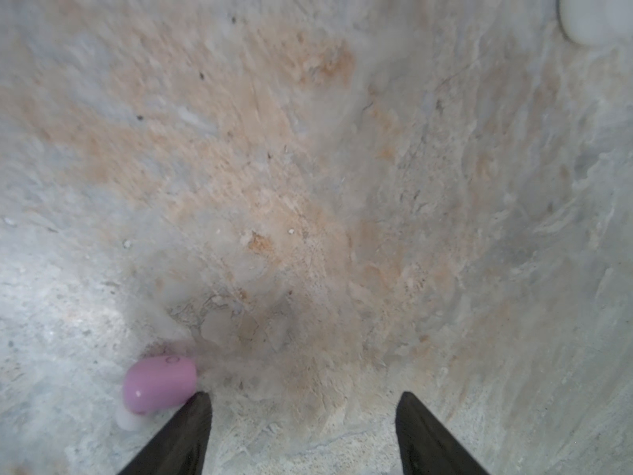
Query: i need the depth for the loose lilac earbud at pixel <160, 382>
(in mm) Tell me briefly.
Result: Maybe 79 mm.
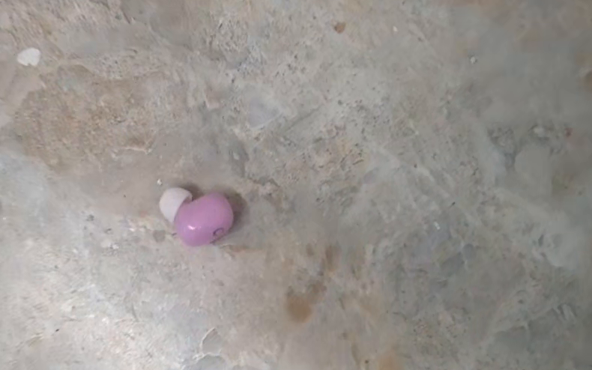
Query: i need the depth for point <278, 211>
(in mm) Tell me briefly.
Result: Maybe 191 mm.
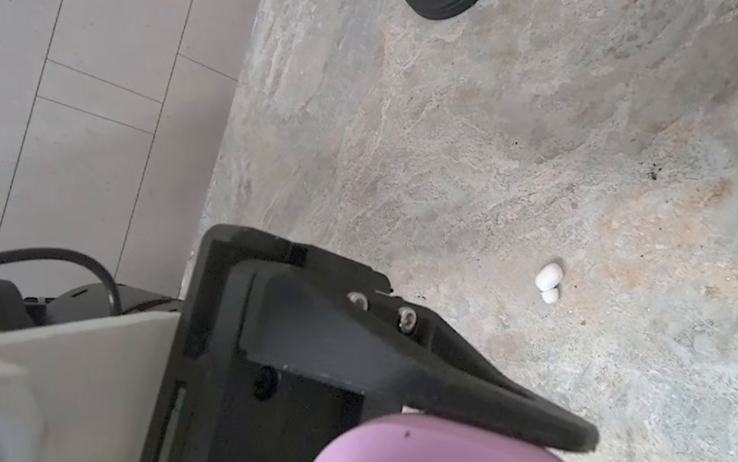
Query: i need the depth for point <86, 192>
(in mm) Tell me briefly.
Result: Maybe 707 mm.
